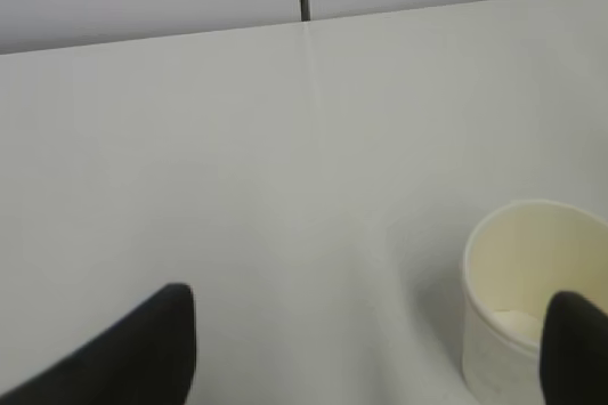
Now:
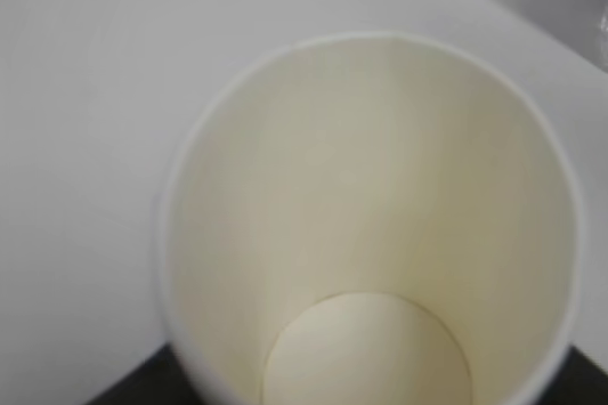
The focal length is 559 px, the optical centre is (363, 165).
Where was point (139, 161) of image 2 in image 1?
[399, 203]
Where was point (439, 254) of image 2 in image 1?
hidden
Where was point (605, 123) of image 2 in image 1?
out of view
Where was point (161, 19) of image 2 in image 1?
[414, 106]
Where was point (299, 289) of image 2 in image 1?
[484, 302]
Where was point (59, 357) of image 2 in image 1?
[361, 299]
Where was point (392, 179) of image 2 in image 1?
[549, 263]
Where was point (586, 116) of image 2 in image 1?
out of view
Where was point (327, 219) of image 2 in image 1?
[510, 273]
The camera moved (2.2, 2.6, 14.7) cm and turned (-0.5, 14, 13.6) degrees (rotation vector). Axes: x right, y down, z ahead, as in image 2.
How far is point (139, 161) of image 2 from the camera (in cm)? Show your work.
Same point in image 1: (399, 203)
Lens distortion: small
With the camera's turn undone = (399, 203) rotated by (0.5, -14, -13.6) degrees = (270, 205)
Shift in x = 270 - 139 = 131 px
Pixels from centre = 270 - 363 = -93 px
Depth = (focal length * move right - pixels from centre * move ahead) / shift = (559 * 2.2 - (-93) * 14.7) / 131 = (1229.8 - (-1367.1)) / 131 = 2596.9 / 131 = 19.8 cm
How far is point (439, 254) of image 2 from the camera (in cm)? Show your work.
Same point in image 1: hidden, so can't triangulate
Depth by eye: about 14.1 cm
